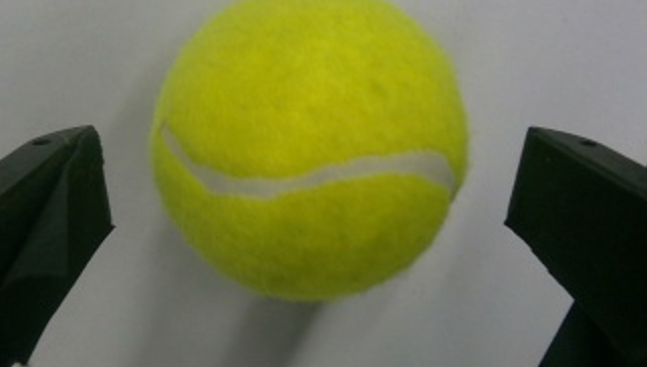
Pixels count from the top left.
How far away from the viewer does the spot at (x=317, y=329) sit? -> From where the picture was taken, the spot at (x=317, y=329) is about 0.144 m away.
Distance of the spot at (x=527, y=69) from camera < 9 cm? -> no
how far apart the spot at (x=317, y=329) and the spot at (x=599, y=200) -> The spot at (x=599, y=200) lies at a distance from the spot at (x=317, y=329) of about 0.094 m.
